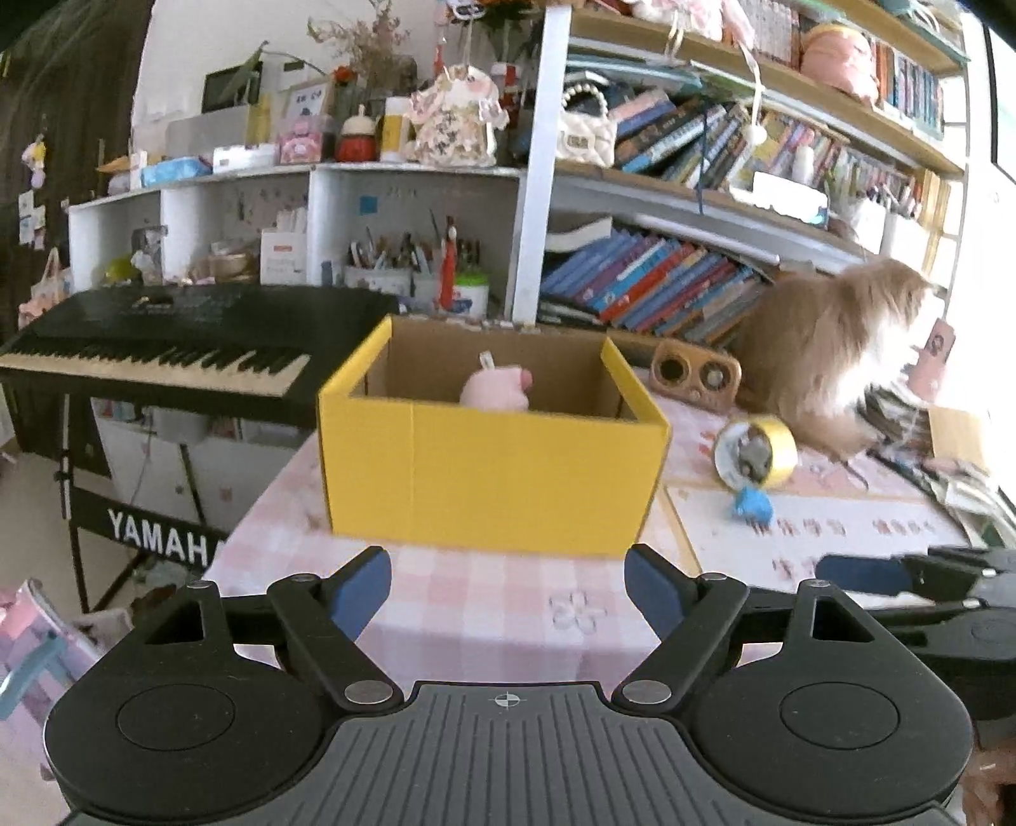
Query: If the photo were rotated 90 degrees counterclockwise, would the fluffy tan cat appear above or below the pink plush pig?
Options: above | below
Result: above
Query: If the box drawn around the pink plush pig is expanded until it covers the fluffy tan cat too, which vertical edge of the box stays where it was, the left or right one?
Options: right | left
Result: left
